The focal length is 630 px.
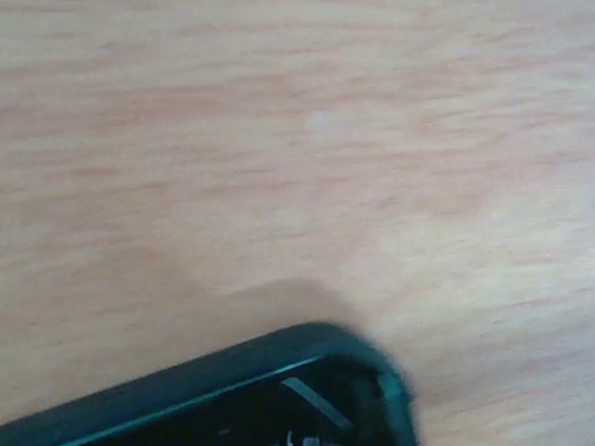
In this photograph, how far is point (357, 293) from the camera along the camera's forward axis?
10.2 centimetres

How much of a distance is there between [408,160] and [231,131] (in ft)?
0.10

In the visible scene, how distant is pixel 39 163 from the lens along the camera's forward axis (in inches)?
3.31

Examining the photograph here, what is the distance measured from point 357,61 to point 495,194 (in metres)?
0.03

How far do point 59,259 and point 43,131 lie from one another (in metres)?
0.02

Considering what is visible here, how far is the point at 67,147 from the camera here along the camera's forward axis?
3.35 inches

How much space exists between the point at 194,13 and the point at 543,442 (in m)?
0.10

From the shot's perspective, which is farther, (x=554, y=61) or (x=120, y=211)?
(x=554, y=61)

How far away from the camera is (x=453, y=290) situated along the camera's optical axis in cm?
10.8

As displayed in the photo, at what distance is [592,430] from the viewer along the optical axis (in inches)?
4.80

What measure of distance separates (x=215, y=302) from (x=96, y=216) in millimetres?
21

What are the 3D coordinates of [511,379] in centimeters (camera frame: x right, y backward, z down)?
(3.9, -11.4, 2.9)

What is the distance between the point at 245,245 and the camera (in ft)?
0.31

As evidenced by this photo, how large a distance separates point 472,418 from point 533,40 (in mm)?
67

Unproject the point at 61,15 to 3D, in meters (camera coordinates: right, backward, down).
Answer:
(-0.031, -0.083, -0.027)

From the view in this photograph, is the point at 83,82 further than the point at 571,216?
No

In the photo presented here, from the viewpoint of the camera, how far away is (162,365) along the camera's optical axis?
3.64 inches

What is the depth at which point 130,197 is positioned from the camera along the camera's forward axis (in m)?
0.09

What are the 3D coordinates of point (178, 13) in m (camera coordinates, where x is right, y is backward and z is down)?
(-0.016, -0.088, -0.029)

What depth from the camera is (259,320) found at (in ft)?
0.32
